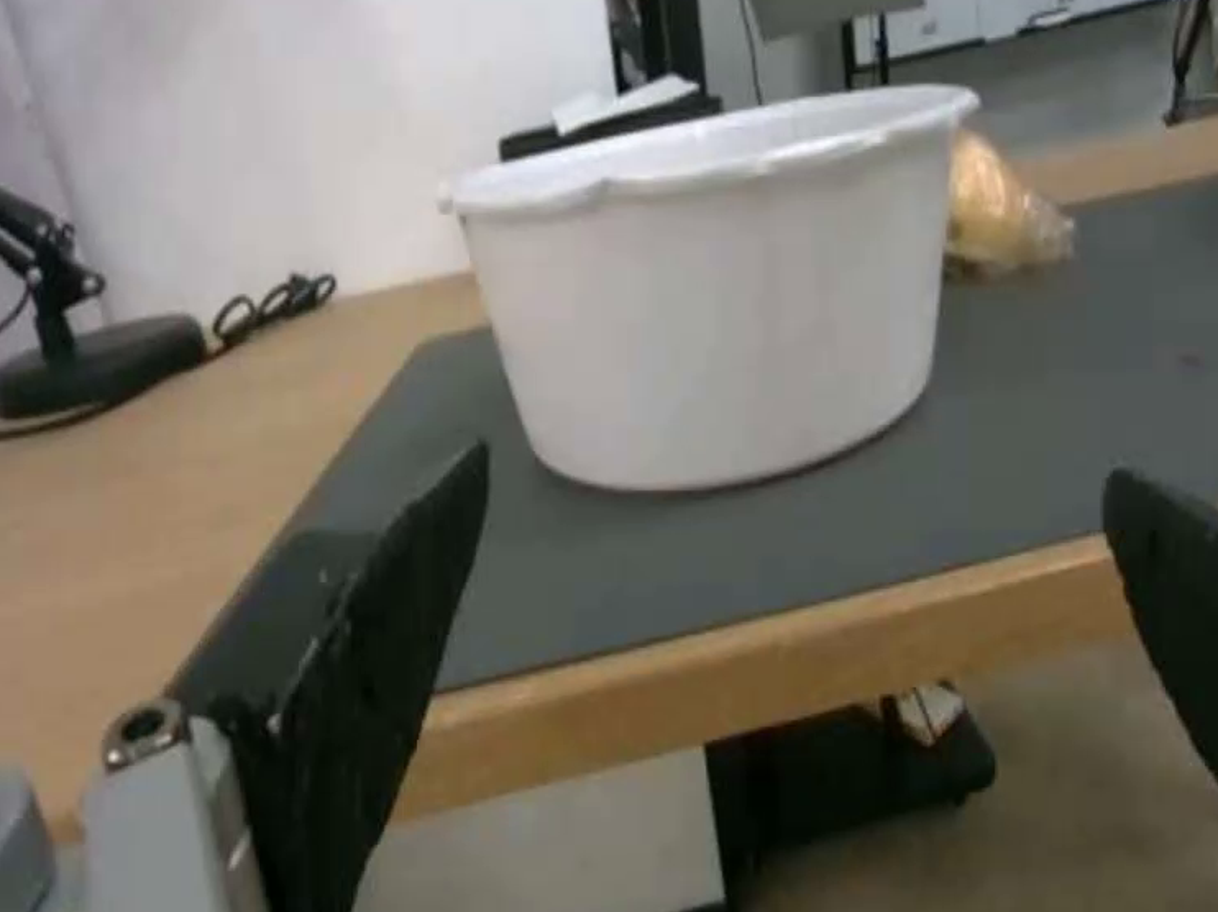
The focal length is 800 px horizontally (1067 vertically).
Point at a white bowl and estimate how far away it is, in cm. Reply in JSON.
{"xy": [714, 294], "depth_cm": 27.5}
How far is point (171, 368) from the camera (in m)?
0.63
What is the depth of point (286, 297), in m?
0.76
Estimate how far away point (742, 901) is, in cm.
119.4
